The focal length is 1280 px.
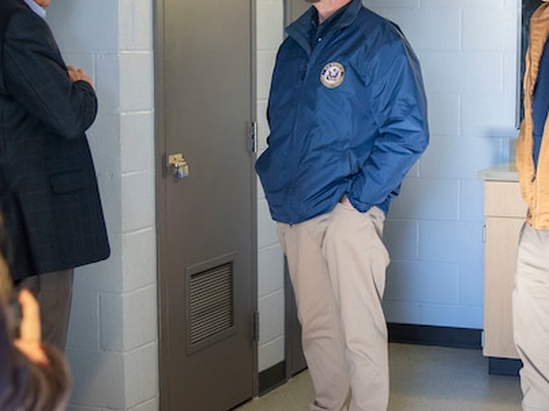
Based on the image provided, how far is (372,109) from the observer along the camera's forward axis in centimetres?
410

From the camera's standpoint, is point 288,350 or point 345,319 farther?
point 288,350

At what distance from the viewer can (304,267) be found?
14.0ft

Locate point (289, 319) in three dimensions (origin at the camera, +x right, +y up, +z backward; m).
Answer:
(0.06, -0.48, -5.40)

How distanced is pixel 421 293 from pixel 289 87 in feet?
7.00

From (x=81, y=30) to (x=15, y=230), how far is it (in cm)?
88

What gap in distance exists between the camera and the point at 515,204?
528cm

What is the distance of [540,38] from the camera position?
371 cm

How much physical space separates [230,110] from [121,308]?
0.97m

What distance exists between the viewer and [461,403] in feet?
16.5

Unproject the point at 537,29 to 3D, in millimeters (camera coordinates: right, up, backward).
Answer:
(764, 512, -3731)

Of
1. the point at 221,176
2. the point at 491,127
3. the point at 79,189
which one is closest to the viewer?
the point at 79,189

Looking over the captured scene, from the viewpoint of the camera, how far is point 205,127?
15.2 ft

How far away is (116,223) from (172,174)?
1.11 ft

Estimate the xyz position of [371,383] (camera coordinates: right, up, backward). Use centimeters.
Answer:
(32, -58, -419)

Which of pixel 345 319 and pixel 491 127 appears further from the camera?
pixel 491 127

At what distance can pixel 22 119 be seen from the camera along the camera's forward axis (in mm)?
3564

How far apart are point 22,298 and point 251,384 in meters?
3.62

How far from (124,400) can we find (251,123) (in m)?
1.27

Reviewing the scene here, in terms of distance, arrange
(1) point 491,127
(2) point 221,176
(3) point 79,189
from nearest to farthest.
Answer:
(3) point 79,189
(2) point 221,176
(1) point 491,127

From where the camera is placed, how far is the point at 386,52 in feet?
13.4

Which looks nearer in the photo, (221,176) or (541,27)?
(541,27)

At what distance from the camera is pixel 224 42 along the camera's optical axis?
15.5 ft
